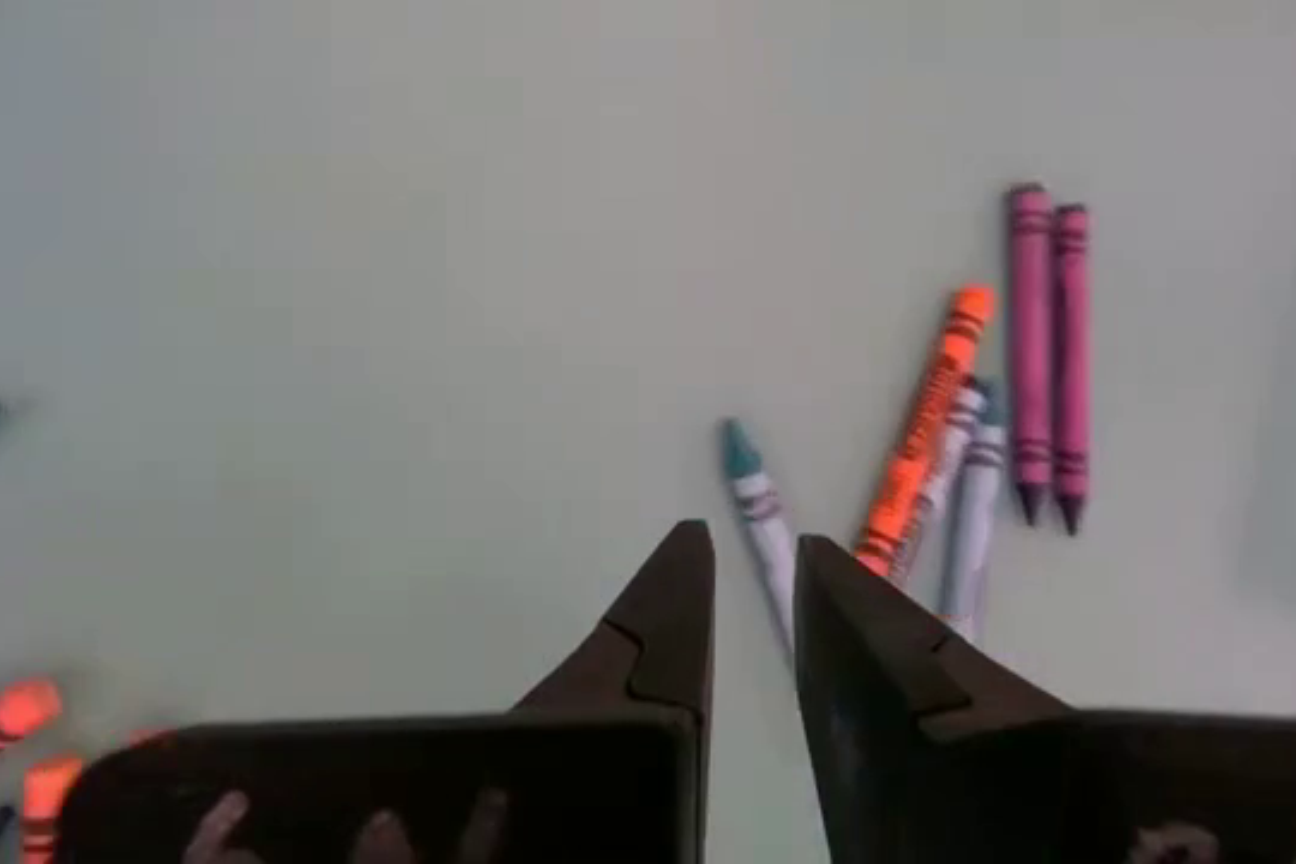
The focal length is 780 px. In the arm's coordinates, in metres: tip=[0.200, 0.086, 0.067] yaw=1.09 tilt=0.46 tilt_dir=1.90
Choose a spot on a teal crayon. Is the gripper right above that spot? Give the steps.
Teal crayon: at (754, 519)
Spot straight below the gripper: (644, 517)
Error right in the image ≈ 0.023 m
Error up in the image ≈ -0.001 m
Image right, in the arm's axes = (cos(yaw), sin(yaw)) = (cos(1.09), sin(1.09)) = (0.462, 0.887)
Image up, in the arm's axes = (-sin(yaw), cos(yaw)) = (-0.887, 0.462)
Move = error right × image right + error up × image up = 0.023 × (0.462, 0.887) + (-0.001) × (-0.887, 0.462) = (0.012, 0.020) m
Goal = tip + move = (0.200, 0.086) + (0.012, 0.020) = (0.212, 0.106) m
Distance to move = √(0.012² + 0.020²) = 0.023 m
Lined up (within 0.02 m)? 0.023 ≥ 0.02, so no
